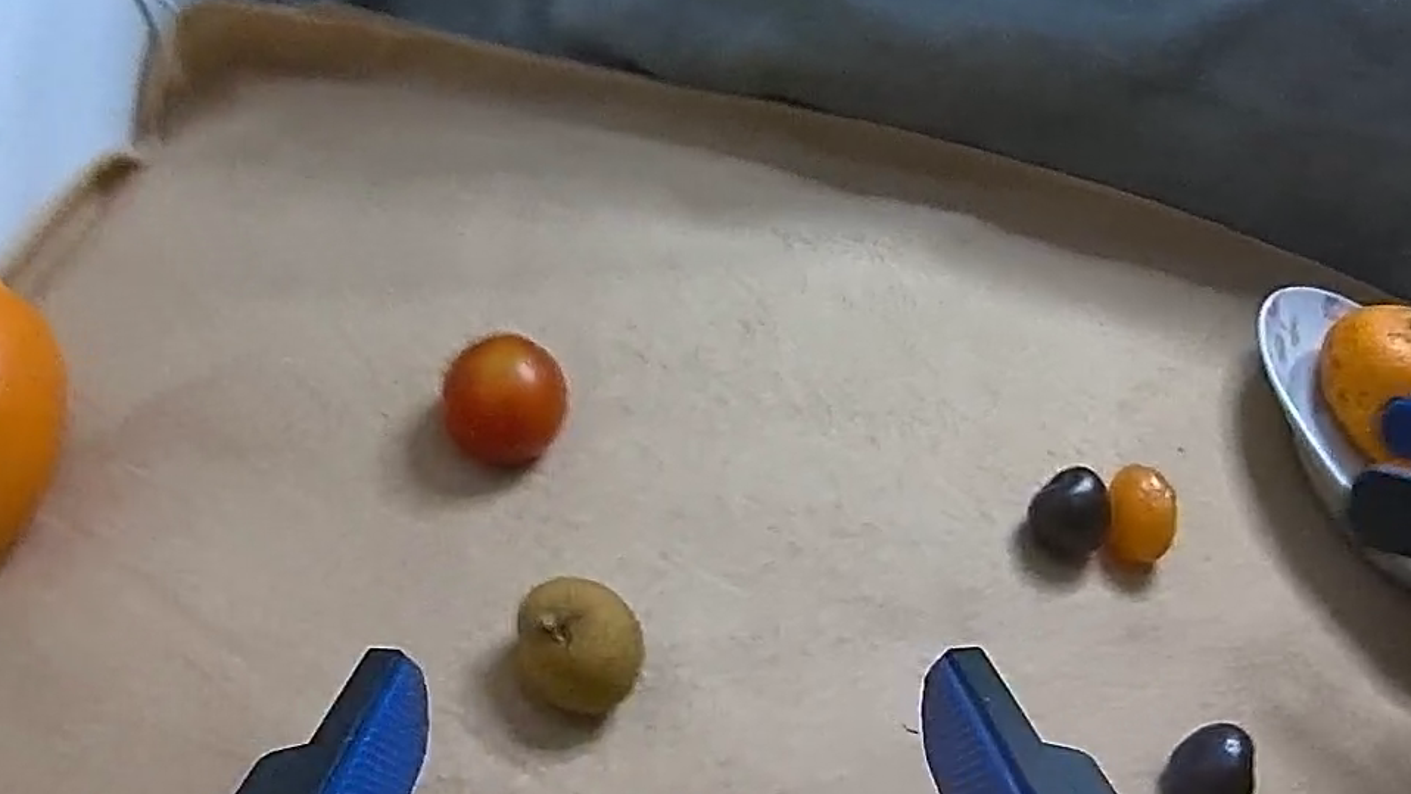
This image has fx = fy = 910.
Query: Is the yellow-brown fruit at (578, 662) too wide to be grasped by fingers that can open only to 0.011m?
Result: Yes.
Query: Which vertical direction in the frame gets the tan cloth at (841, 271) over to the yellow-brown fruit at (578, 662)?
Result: Down.
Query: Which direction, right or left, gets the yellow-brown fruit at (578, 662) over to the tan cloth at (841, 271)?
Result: Right.
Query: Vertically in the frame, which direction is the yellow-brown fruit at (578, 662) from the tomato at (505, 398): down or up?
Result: Down.
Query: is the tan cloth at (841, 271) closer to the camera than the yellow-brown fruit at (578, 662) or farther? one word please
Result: Farther.
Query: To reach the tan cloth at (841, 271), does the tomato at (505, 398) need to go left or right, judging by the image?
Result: Right.
